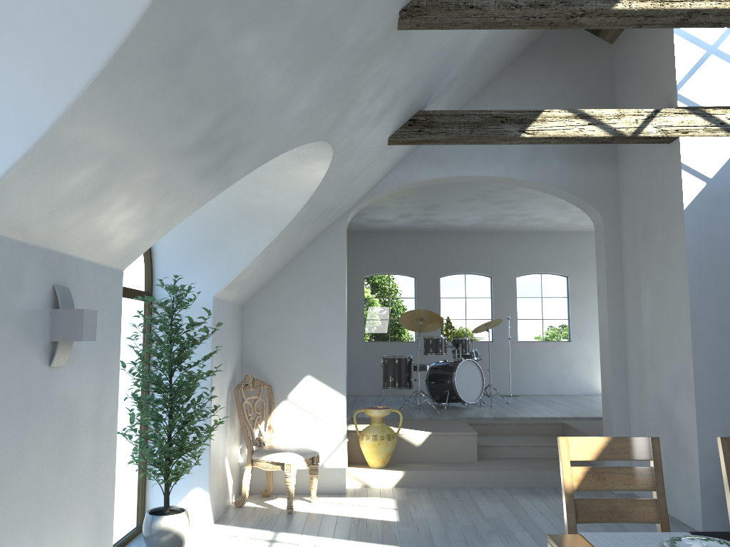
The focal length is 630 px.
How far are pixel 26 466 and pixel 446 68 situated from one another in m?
3.79

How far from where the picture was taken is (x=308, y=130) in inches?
142

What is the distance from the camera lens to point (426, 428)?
7131 mm

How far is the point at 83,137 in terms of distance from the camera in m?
2.06

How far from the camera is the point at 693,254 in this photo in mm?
4999

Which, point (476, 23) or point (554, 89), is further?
point (554, 89)

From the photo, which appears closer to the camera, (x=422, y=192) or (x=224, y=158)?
(x=224, y=158)

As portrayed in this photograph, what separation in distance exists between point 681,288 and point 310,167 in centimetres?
311

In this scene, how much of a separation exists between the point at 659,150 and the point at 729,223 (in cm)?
88

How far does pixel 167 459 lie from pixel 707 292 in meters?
4.24

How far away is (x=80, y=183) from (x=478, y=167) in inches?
186

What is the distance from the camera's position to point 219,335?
207 inches

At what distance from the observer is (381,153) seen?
17.8ft

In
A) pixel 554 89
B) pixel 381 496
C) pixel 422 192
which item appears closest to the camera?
pixel 381 496

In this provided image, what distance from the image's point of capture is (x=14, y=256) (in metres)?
2.24

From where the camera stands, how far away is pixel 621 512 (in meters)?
2.88

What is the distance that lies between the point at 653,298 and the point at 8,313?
5.08 metres

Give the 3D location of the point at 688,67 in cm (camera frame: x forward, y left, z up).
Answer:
(516, -264, 169)

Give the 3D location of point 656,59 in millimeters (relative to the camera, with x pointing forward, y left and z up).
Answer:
(5517, -2541, 1869)

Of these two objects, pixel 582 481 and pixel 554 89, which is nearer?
pixel 582 481

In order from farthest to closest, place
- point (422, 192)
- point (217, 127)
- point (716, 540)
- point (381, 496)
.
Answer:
point (422, 192) → point (381, 496) → point (217, 127) → point (716, 540)

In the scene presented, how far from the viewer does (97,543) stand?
2.91 meters

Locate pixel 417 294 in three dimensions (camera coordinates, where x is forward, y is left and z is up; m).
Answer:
(11.43, -0.95, -0.38)
